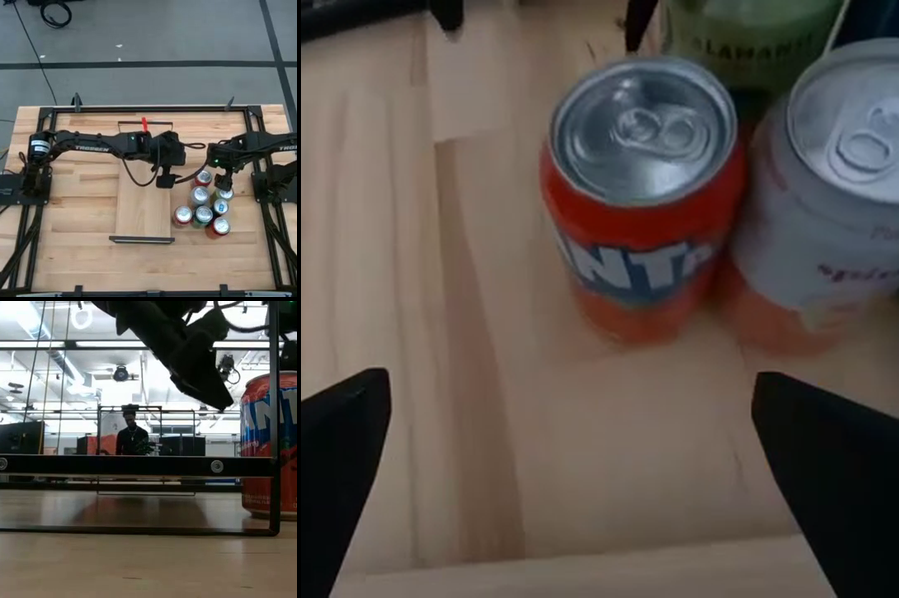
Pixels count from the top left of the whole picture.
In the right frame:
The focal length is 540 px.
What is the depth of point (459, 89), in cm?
33.6
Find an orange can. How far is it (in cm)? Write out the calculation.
Position in the image: (641, 198)
Endpoints: (551, 221), (744, 178)
Size in pixels = sqrt((744 - 551)**2 + (221 - 178)**2) = 198 px
Actual size ~ 5.9 cm
Distance from the camera = focal length * actual size / size in pixels = 540 * 5.9 / 198 = 16.1 cm
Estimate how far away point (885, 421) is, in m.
0.081
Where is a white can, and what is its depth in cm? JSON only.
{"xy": [872, 183], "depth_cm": 14.1}
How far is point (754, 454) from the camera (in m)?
0.229
